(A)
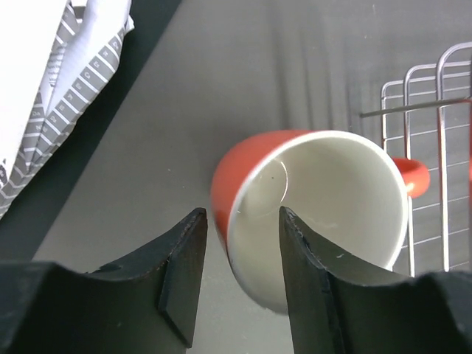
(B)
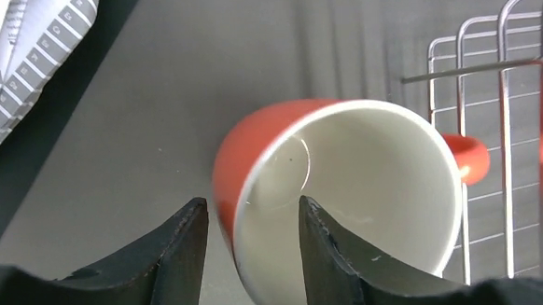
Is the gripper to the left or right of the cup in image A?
left
